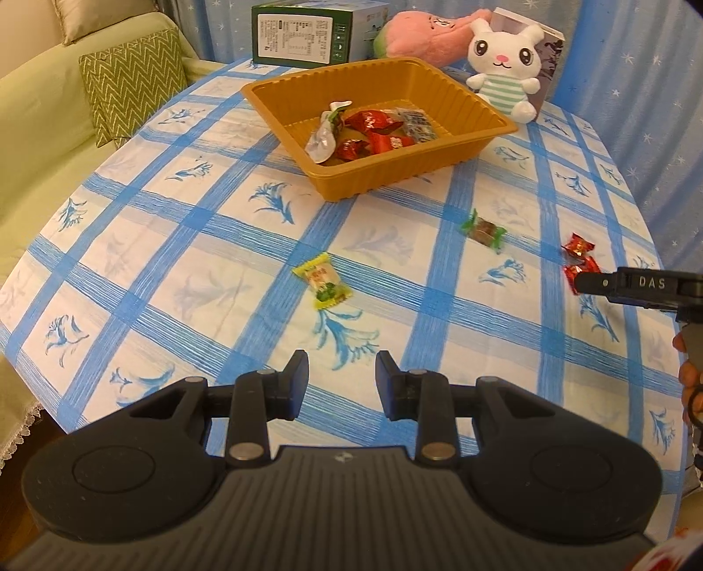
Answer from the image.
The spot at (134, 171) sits 33.9 cm from the camera.
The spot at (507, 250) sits 30.2 cm from the camera.
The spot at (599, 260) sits 30.6 cm from the camera.
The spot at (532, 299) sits 27.1 cm from the camera.
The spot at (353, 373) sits 22.7 cm from the camera.
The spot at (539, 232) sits 32.1 cm from the camera.
